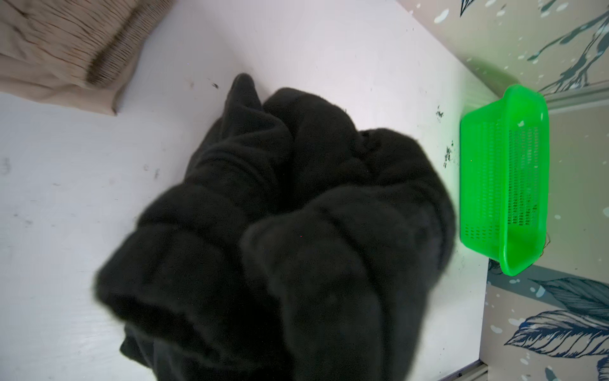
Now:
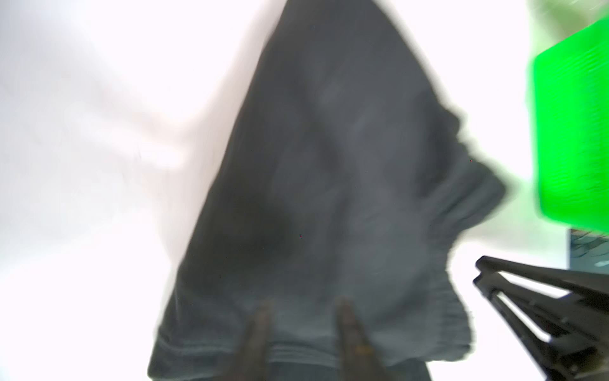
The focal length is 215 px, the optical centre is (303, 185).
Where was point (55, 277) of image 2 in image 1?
[81, 295]
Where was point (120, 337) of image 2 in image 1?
[119, 331]
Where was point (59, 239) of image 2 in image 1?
[84, 272]
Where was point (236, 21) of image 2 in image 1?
[206, 121]
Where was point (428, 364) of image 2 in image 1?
hidden
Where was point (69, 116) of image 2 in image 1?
[93, 196]
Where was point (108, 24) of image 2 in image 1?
[118, 135]
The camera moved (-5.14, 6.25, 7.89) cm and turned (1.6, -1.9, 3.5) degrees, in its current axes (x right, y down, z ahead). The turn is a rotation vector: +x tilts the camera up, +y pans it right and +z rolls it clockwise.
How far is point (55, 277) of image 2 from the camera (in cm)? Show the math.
In image 1: (81, 295)
Lens distortion: small, but non-square pixels can throw off triangulation
Depth ~ 11.5 cm
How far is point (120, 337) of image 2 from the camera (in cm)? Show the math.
In image 1: (119, 331)
Lens distortion: small, but non-square pixels can throw off triangulation
Depth ~ 12.8 cm
